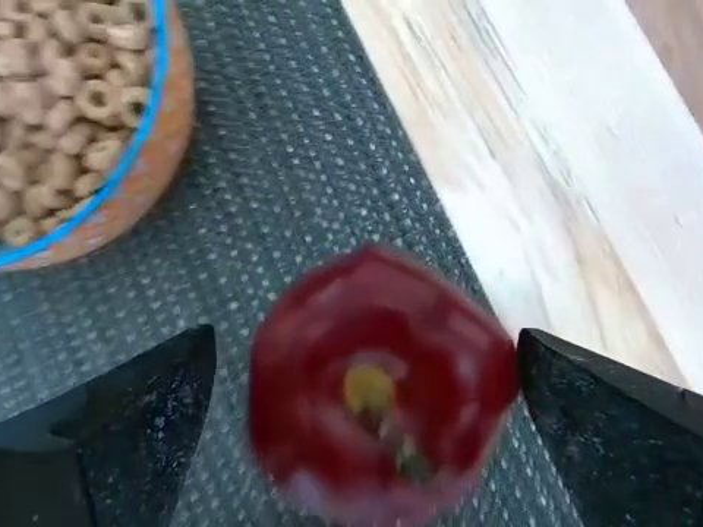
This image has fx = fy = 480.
Looking through the camera, the fruit at column 378, row 384 is about 3.8 inches away.
Along the camera's viewing axis, the surface at column 478, row 365 is 3.8 inches out.
From the viewpoint of this photo, the surface at column 696, row 458 is 2.5 inches away.
